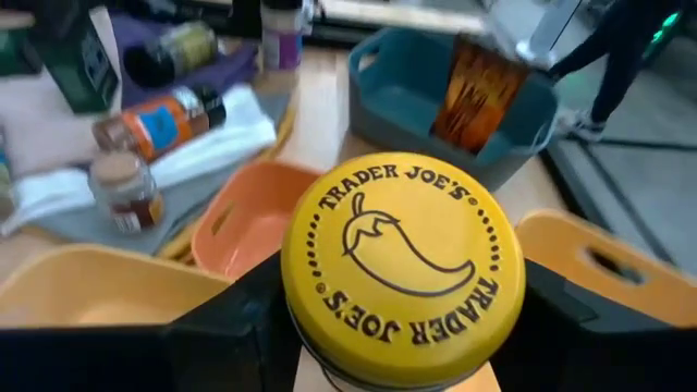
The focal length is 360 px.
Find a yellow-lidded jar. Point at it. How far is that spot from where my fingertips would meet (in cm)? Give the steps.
Where the fingertips would meet: at (381, 257), depth ≈ 10.9 cm
Yellow-lidded jar: at (403, 267), depth ≈ 6.7 cm
Ahead = object depth − fingertip depth = 6.7 − 10.9 = -4.2 cm
Right of the fingertips ≈ 0.0 cm
Down from the fingertips ≈ -0.5 cm
Straight-line distance = √(ahead² + right² + down²) = √((-4.2)² + 0.0² + (-0.5)²) = 4.2 cm
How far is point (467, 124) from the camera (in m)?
0.355
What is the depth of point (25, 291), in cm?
20.1
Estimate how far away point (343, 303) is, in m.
0.064
